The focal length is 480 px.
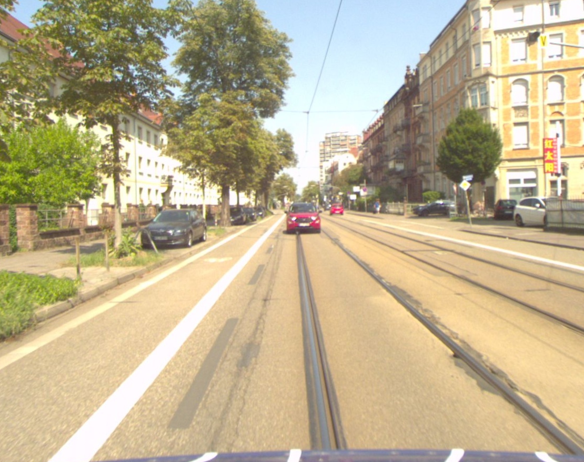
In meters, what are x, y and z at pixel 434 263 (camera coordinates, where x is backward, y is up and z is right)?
(-12.00, -0.78, 3.57)

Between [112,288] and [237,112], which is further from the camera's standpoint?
[237,112]

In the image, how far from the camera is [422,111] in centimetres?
5971

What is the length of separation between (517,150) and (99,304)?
41.9m

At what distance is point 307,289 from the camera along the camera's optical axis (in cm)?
926

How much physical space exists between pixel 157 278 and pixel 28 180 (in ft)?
42.3

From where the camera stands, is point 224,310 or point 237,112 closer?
point 224,310

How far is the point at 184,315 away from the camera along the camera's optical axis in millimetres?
7572

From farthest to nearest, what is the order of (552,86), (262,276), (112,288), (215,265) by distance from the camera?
1. (552,86)
2. (215,265)
3. (262,276)
4. (112,288)

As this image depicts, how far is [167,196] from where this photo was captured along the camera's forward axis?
55219 millimetres

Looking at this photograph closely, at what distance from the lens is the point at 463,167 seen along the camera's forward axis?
38.7m

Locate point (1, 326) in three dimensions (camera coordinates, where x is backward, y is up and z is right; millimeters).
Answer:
(-5977, -1157, -3576)

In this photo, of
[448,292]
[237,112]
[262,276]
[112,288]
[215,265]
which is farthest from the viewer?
[237,112]

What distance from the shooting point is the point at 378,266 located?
11.6 metres

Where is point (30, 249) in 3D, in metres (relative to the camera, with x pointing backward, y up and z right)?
(-15.95, -0.59, -8.66)

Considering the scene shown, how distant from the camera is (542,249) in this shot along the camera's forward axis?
14.7 meters

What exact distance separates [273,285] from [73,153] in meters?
17.3

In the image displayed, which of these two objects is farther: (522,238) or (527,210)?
(527,210)

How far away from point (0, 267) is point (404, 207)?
41.0 metres

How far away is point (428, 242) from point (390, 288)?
30.2 feet

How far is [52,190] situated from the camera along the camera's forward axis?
2165 cm

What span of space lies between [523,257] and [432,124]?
49.5m

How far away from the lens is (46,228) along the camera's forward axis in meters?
17.9
